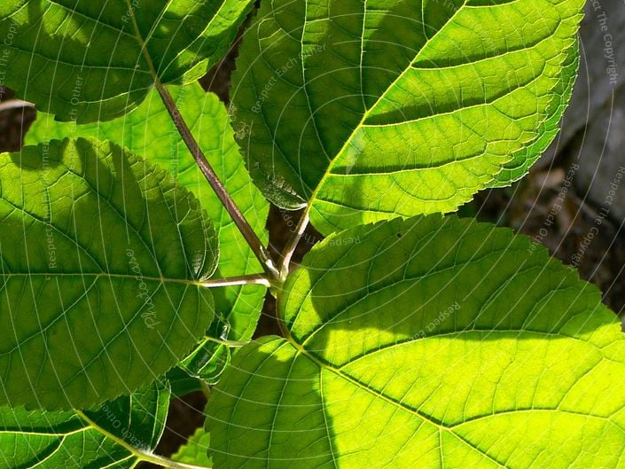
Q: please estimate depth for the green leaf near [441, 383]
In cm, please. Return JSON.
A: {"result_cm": 28}
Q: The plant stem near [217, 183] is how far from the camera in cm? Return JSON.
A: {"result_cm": 28}
